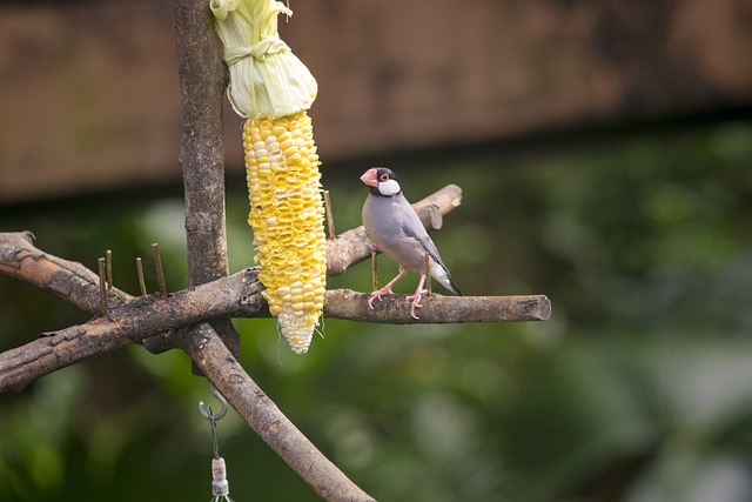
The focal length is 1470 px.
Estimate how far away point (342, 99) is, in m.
1.473
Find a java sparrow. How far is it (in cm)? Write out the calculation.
Pixel: (400, 235)
Edge pixels: (369, 169), (417, 318)
Apparent span = sqrt((417 - 369)^2 + (318 - 169)^2) = 157 px
True span ≈ 11.8 cm
Distance from the camera = focal length * true span / apparent span = 1470 * 11.8 / 157 = 110.5 cm
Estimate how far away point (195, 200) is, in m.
1.063
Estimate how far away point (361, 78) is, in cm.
147.2
